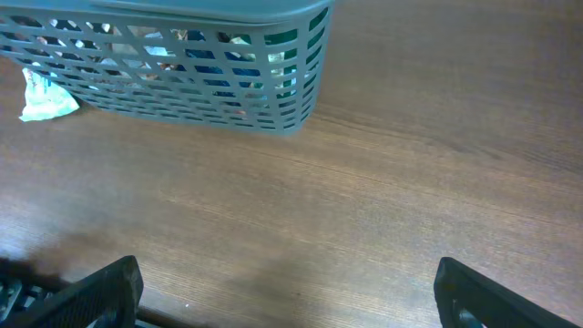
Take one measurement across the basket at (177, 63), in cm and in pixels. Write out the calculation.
Physical size ≈ 33.1 cm
Edges: (25, 66), (322, 66)
Size in the image = 322 − 25 = 297 px
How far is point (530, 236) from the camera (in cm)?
37.5
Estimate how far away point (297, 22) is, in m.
0.198
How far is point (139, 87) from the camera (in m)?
0.340
